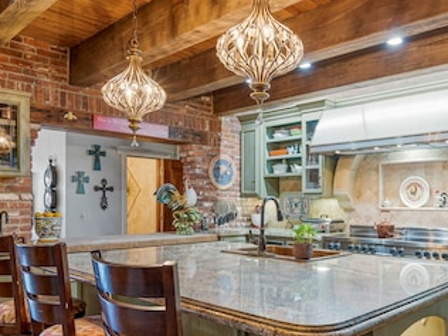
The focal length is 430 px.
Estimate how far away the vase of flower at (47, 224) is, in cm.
379.5
